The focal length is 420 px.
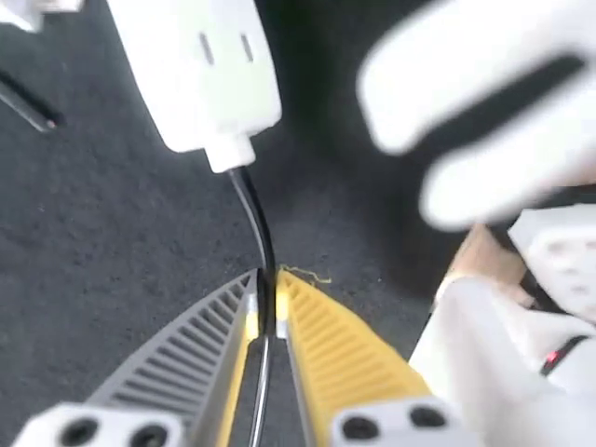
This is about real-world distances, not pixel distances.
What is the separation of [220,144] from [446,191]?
0.256 ft

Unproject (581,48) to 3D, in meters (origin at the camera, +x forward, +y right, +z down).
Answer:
(0.119, 0.083, -0.048)

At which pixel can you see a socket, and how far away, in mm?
(200, 75), 93 mm

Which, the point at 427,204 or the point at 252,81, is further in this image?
the point at 427,204

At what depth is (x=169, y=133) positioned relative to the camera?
99 millimetres

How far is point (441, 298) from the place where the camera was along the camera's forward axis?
0.150m

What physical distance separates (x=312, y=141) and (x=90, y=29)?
0.073 meters

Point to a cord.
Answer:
(256, 209)

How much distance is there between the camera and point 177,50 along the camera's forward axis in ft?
0.297

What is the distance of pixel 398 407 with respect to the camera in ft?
0.244

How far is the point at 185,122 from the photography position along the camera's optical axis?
9.7cm

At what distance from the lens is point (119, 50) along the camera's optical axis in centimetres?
12.7

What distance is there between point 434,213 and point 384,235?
18 millimetres

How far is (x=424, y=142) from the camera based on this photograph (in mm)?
132

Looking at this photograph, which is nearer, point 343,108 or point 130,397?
point 130,397

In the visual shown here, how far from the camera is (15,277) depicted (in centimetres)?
16.2

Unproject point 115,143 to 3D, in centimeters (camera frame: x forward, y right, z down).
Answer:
(13.8, -5.6, -2.4)

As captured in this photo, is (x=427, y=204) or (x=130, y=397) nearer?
(x=130, y=397)

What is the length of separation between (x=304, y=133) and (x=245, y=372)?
101 mm
